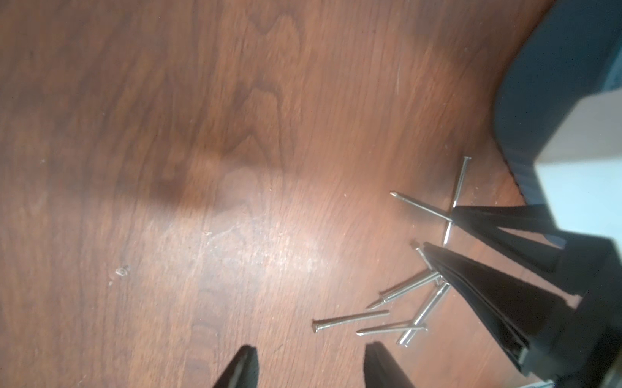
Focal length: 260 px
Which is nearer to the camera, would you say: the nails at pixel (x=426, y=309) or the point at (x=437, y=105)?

the point at (x=437, y=105)

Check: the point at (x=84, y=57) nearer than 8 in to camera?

yep

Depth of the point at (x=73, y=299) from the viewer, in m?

0.127 m

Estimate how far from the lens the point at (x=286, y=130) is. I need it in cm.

14.2 cm

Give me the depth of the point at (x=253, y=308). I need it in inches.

6.7 in

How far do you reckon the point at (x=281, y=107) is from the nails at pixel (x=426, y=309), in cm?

21.9 cm

